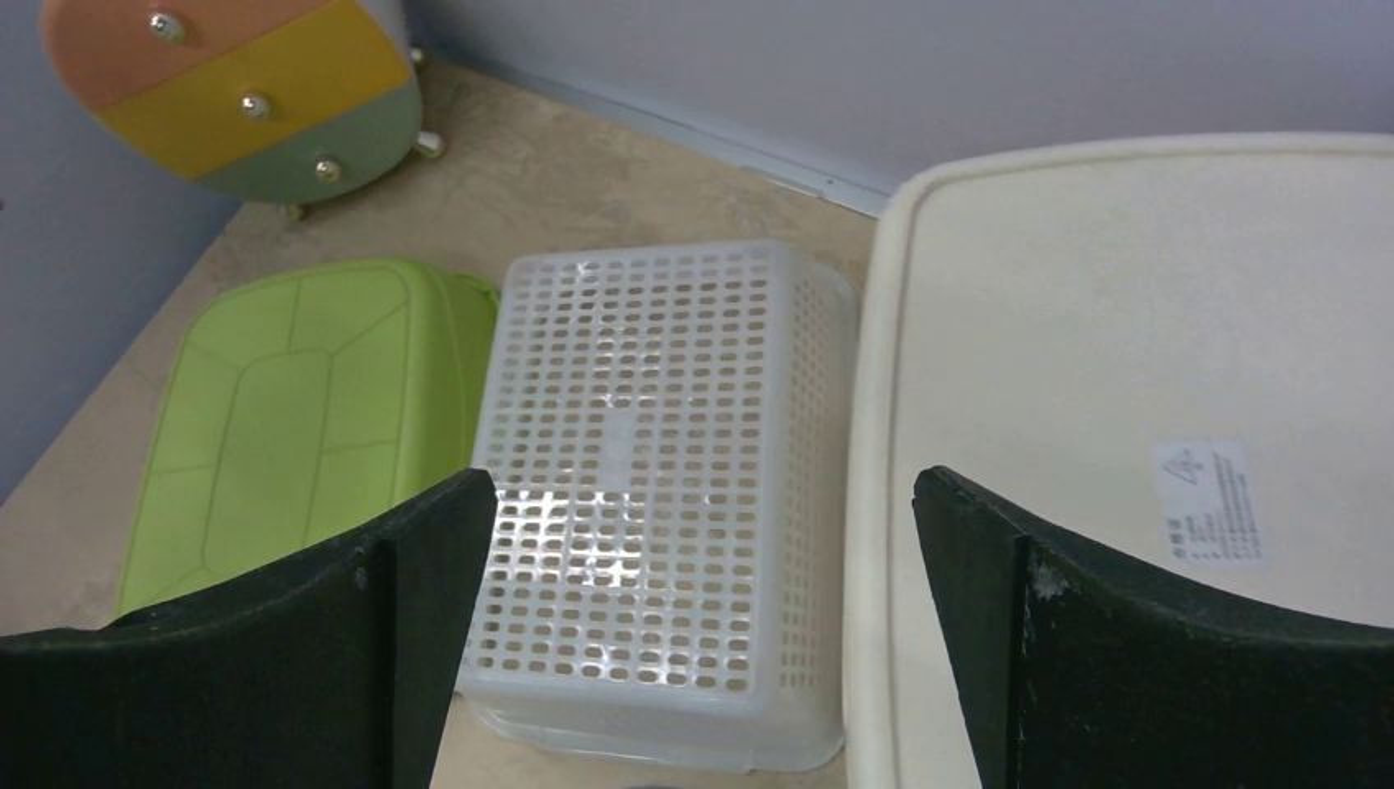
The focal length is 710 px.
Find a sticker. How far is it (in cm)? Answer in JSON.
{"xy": [1202, 480], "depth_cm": 26.0}
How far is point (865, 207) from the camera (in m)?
0.552
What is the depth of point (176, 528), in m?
0.498
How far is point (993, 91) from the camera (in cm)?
42.3
